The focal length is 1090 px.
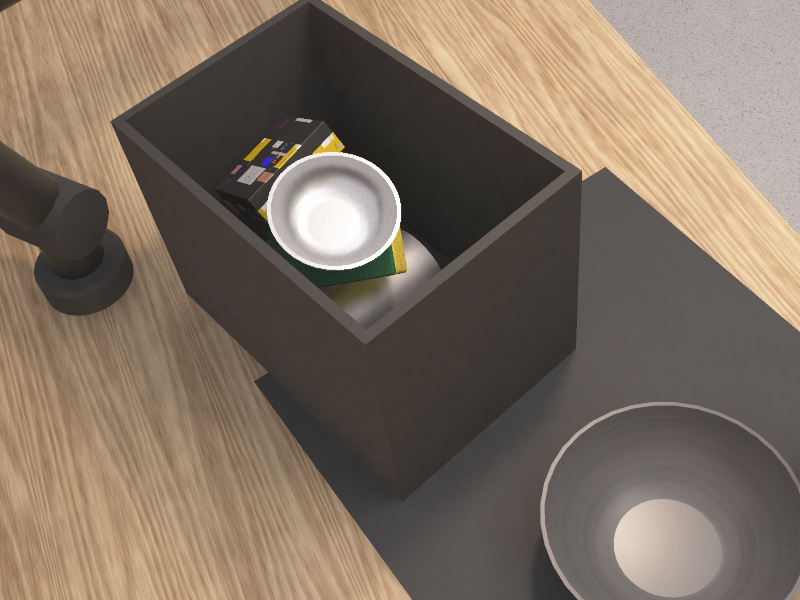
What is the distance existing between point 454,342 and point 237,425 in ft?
0.808

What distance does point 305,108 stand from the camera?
3.162 feet

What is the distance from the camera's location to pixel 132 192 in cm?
109.6

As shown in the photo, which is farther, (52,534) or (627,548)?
(52,534)

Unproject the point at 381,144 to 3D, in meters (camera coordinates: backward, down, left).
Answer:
(-0.953, -0.136, 0.016)

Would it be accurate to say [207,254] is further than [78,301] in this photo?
No

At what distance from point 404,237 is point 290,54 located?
18.1 centimetres

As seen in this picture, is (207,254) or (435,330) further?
(207,254)

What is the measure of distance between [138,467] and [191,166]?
25.5 centimetres

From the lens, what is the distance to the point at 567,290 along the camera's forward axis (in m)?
0.845

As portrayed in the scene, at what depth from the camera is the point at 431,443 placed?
0.832 m

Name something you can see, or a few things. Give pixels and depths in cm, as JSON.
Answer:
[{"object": "box", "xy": [272, 162], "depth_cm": 86.6}]

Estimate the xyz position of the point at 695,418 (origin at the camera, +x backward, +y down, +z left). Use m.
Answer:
(-0.818, 0.089, -0.222)

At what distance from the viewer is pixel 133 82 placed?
47.15 inches

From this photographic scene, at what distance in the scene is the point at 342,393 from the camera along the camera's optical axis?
797mm

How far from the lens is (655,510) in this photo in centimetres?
82.5

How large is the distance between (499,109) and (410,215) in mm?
185

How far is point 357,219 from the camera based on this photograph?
83.9cm
